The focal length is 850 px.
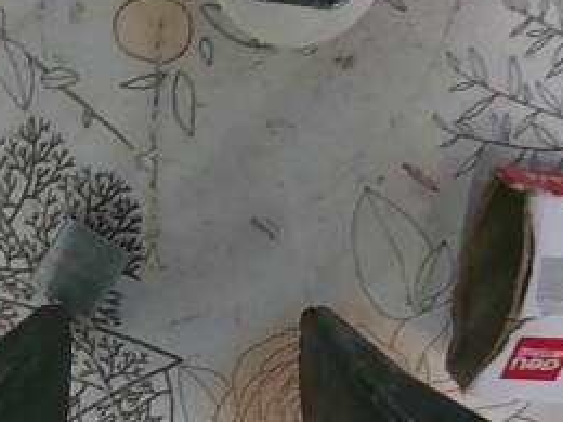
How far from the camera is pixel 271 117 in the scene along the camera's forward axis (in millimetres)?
144

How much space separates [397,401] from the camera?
10.0 centimetres

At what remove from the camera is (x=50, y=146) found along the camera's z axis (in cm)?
14.0

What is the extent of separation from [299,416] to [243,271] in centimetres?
3.1

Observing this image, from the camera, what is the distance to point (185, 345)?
0.503 ft

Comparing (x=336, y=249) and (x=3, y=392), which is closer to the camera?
(x=3, y=392)

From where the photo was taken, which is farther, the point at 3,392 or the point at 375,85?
the point at 375,85

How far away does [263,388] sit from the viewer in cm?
15.8

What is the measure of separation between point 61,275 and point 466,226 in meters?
0.072

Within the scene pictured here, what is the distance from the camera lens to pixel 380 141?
148 mm

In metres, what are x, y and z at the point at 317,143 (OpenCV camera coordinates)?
(0.006, -0.011, 0.146)

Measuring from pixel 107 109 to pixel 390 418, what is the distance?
0.073 metres

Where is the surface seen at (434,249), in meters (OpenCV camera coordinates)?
(0.027, 0.007, 0.154)

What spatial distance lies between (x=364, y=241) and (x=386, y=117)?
0.022 m

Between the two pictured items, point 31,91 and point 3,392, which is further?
point 31,91

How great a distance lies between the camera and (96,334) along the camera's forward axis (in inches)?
5.93

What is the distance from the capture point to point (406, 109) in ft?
0.481

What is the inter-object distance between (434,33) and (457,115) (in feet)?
0.048

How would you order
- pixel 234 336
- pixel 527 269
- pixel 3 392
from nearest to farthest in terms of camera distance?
1. pixel 3 392
2. pixel 527 269
3. pixel 234 336

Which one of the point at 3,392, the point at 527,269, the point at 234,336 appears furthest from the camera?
the point at 234,336

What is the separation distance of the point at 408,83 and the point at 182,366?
64 mm

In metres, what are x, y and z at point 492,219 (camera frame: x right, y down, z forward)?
(0.034, 0.001, 0.145)

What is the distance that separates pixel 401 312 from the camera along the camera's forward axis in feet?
0.515
